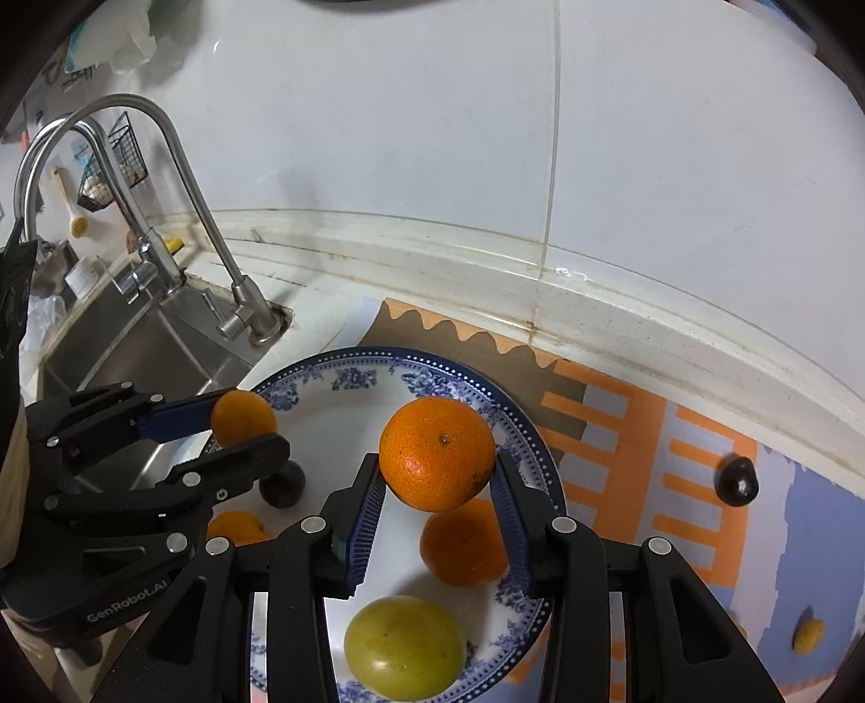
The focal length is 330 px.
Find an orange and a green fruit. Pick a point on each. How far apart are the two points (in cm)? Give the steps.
Orange: at (437, 453), depth ≈ 9.8 cm
Green fruit: at (404, 644), depth ≈ 8.6 cm
Gap across the image ≈ 7.0 cm
Depth gap = 9.8 - 8.6 = 1.2 cm
Total distance = √(gap across the image² + depth gap²) = √(7.0² + 1.2²) = 7.1 cm
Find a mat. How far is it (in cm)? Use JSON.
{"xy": [676, 433], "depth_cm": 16.5}
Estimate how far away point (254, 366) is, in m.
0.257
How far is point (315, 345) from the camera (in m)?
0.241
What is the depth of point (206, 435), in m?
0.197
